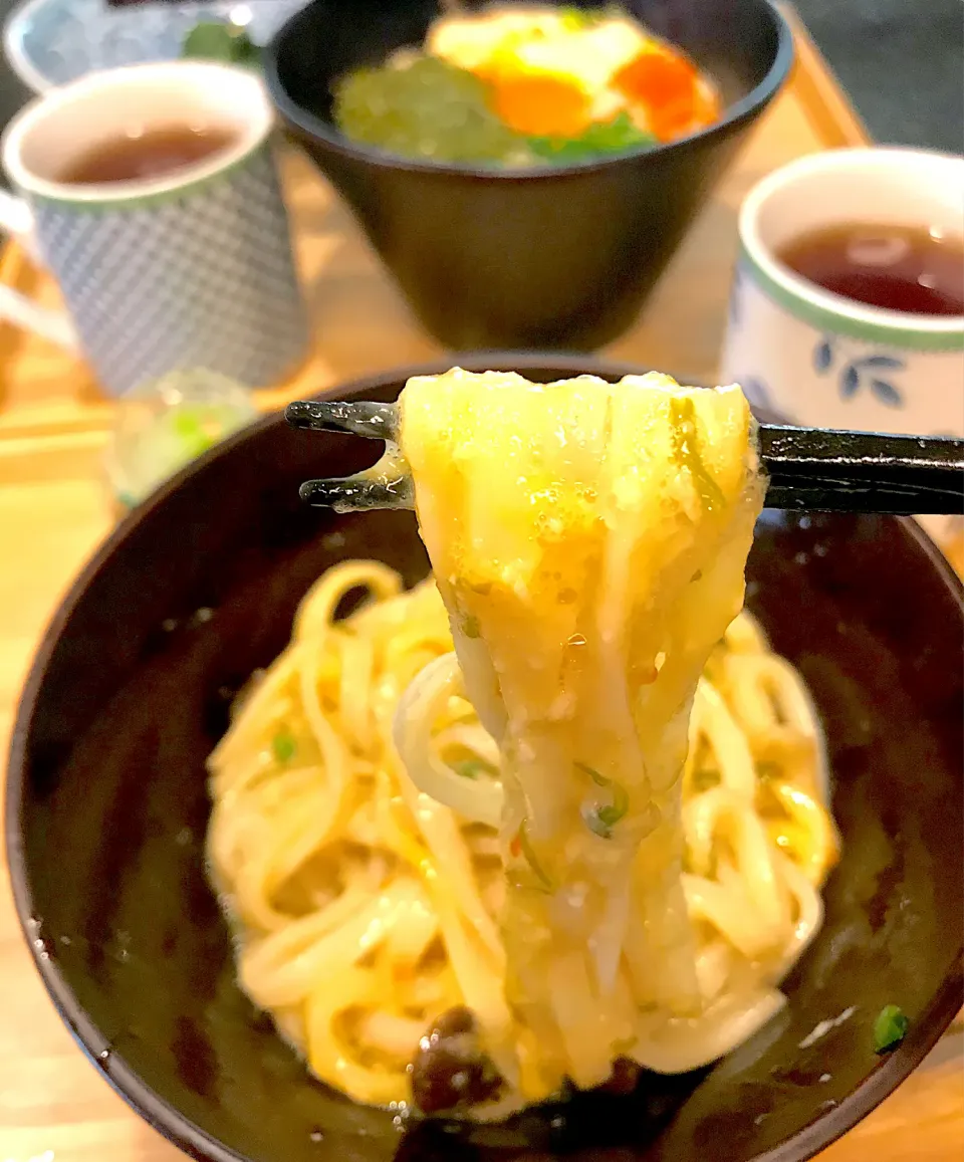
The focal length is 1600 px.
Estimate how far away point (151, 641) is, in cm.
34.9
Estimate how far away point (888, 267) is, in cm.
40.9
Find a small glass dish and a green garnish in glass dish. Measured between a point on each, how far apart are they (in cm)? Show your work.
Small glass dish: pixel (171, 429), depth ≈ 43.4 cm
Green garnish in glass dish: pixel (221, 44), depth ≈ 50.0 cm
Difference across the image ≈ 12.7 cm
Depth difference = 50.0 - 43.4 = 6.6 cm
Distance = √(difference across the image² + depth difference²) = √(12.7² + 6.6²) = 14.3 cm
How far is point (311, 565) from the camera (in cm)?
38.2
